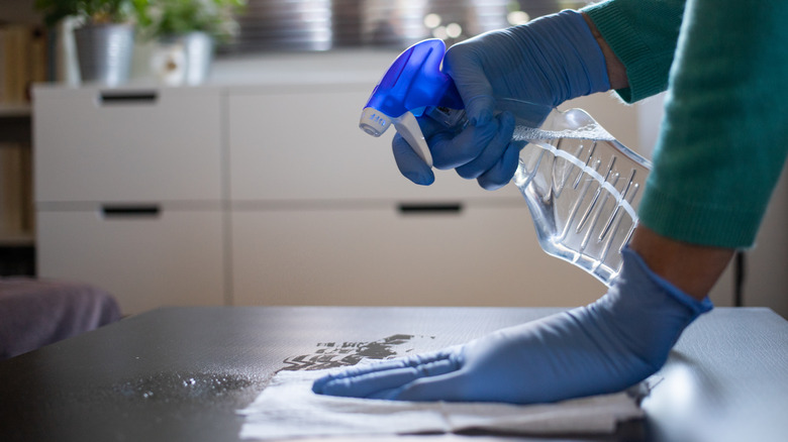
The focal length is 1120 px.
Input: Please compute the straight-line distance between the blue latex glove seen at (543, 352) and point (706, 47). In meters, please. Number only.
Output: 0.186
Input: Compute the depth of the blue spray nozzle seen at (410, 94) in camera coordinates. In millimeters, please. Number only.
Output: 720
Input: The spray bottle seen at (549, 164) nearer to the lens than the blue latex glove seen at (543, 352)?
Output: No.
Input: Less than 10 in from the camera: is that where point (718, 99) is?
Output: No.
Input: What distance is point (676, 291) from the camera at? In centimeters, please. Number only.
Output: 60.0
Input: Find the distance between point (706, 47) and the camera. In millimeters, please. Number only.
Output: 598
